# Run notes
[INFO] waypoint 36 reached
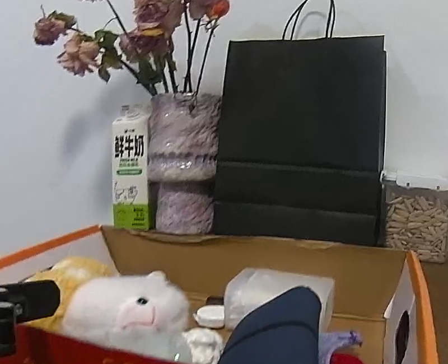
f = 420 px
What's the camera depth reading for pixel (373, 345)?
around 30.4cm
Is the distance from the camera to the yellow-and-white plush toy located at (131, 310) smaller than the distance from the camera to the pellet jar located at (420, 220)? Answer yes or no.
yes
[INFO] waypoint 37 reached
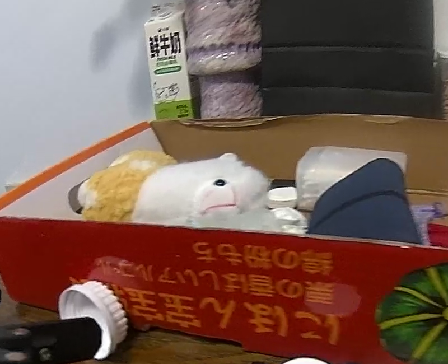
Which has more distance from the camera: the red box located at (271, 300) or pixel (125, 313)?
pixel (125, 313)
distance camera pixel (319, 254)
around 15.3cm
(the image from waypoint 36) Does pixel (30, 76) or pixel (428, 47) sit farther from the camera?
pixel (30, 76)
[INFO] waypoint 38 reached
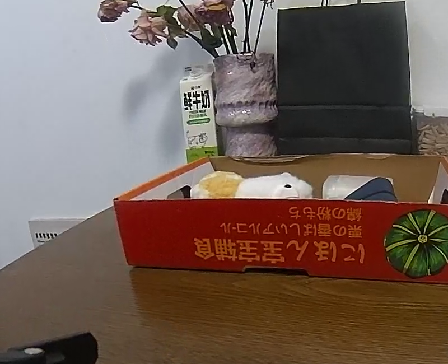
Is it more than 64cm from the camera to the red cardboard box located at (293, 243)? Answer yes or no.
no
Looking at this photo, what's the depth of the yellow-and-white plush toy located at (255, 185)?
around 41.2cm
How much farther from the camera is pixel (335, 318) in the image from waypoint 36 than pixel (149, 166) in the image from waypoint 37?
9.0cm
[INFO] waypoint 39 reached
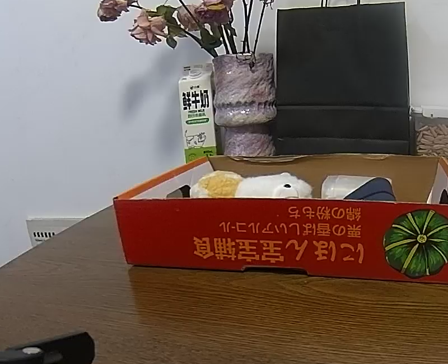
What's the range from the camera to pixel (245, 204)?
around 35.3cm
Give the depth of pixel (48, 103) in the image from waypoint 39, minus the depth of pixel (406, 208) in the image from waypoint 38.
94.5cm
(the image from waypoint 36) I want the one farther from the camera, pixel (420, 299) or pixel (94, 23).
pixel (94, 23)
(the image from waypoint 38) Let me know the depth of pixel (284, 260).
around 35.4cm
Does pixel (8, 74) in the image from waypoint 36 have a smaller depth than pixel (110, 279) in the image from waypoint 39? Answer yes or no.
no
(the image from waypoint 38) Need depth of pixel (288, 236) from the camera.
around 34.5cm
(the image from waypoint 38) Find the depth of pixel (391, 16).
around 67.6cm
